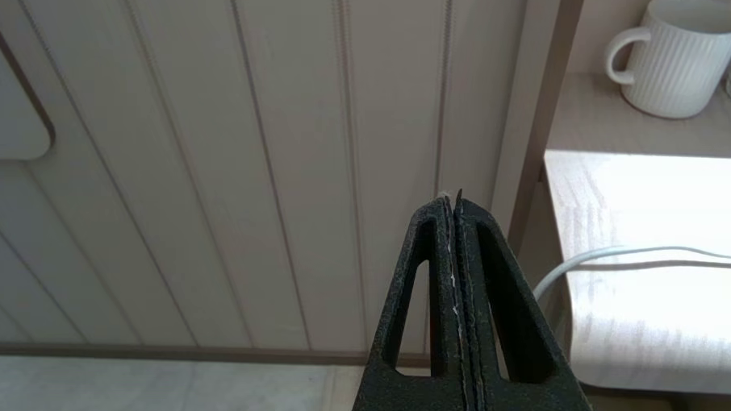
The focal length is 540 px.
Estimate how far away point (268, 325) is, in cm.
119.1
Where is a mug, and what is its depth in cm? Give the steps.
Position in the image: (689, 61)
Edge pixels: (628, 30), (721, 76)
Span in pixels = sqrt((721 - 628)^2 + (76 - 30)^2) = 104 px
True span: about 10.8 cm
Depth = focal length * true span / span in pixels = 540 * 10.8 / 104 = 56.1 cm
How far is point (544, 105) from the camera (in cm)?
49.9
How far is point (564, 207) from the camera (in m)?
0.497
